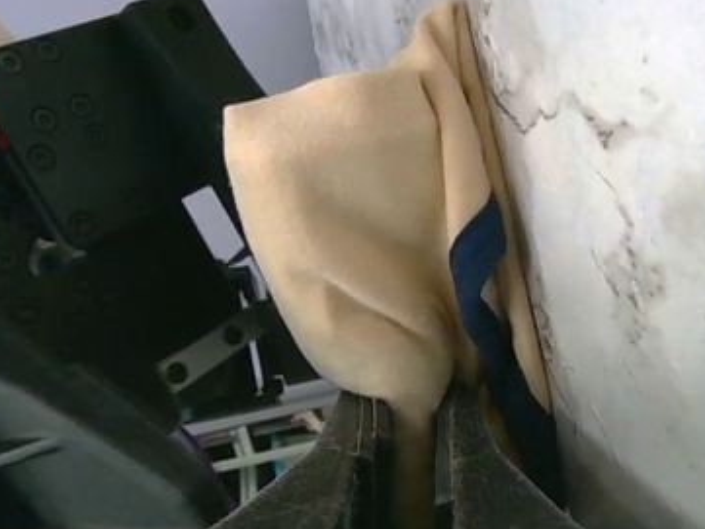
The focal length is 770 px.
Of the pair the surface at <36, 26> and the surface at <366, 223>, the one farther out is the surface at <36, 26>.
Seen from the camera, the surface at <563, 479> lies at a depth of 12.6 centimetres.
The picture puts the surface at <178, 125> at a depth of 21.1 centimetres.
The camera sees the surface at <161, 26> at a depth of 20.9 centimetres.
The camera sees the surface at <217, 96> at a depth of 20.3 centimetres.
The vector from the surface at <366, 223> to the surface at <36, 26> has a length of 59.9 centimetres.
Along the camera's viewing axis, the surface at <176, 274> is 21.9 centimetres out.
